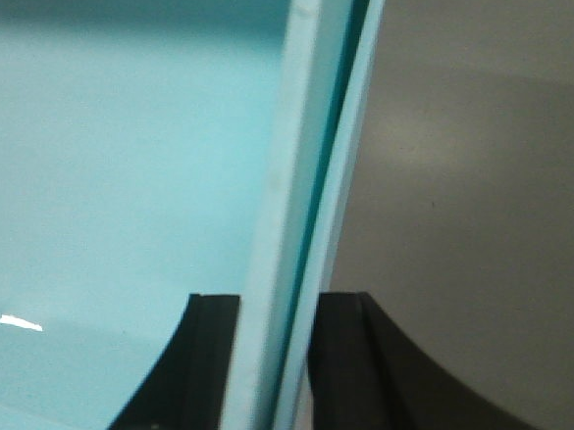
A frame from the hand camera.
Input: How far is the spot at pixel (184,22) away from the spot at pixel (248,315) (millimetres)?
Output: 150
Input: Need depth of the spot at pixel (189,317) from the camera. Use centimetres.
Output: 9.8
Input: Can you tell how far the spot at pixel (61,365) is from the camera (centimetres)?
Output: 20.8
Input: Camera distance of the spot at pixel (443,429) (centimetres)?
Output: 6.8
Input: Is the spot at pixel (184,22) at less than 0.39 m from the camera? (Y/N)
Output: Y
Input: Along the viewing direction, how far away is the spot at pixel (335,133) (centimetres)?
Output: 11.9
